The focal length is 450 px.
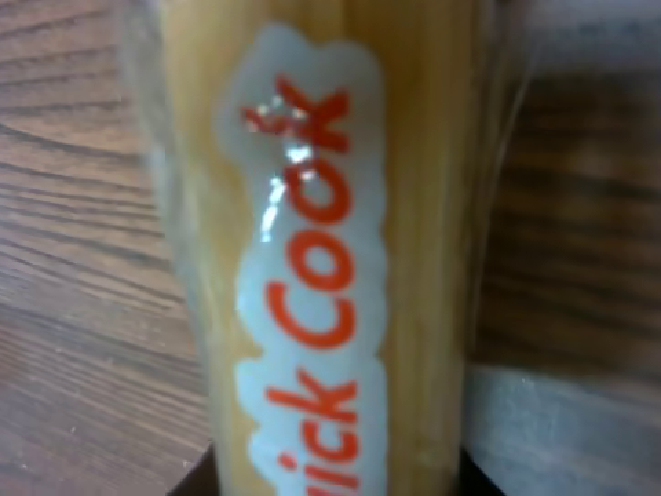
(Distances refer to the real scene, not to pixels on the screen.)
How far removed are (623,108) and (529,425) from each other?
7.2 centimetres

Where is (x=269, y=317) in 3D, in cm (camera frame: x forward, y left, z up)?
(6.2, 0.8, -1.0)

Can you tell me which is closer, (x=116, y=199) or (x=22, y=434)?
(x=116, y=199)

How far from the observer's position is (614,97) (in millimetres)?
80

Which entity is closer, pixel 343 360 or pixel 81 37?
pixel 343 360

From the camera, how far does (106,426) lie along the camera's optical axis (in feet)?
0.580

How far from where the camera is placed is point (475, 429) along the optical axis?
111 mm

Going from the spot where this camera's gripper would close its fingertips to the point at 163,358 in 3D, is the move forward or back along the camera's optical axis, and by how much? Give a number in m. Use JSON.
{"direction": "forward", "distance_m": 0.056}

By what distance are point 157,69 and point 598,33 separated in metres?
0.103

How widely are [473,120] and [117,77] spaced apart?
9.9cm

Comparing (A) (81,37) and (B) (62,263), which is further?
(B) (62,263)

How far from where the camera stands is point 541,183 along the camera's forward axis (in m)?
0.089

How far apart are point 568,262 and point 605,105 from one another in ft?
0.102

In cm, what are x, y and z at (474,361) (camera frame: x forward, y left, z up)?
(10.5, -3.4, -2.7)

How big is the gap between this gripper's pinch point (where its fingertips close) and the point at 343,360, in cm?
3.8

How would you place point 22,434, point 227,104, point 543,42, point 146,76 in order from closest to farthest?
point 227,104 < point 543,42 < point 146,76 < point 22,434

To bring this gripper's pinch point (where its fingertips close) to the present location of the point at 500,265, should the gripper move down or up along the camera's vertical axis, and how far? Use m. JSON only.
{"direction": "up", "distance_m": 0.031}

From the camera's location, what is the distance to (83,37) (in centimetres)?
12.6

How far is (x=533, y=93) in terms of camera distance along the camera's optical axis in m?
0.085

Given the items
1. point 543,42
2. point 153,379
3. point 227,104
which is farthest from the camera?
point 153,379

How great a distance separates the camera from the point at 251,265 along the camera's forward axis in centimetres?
6.2

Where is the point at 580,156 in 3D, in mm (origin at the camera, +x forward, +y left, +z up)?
(84, -48, 18)

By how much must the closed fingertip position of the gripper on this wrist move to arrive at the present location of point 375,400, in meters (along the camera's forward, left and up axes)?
(-0.031, -0.005, 0.013)

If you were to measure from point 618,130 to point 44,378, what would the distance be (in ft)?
0.704

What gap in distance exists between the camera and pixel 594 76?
0.263 feet

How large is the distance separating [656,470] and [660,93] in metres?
0.079

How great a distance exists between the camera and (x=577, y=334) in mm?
94
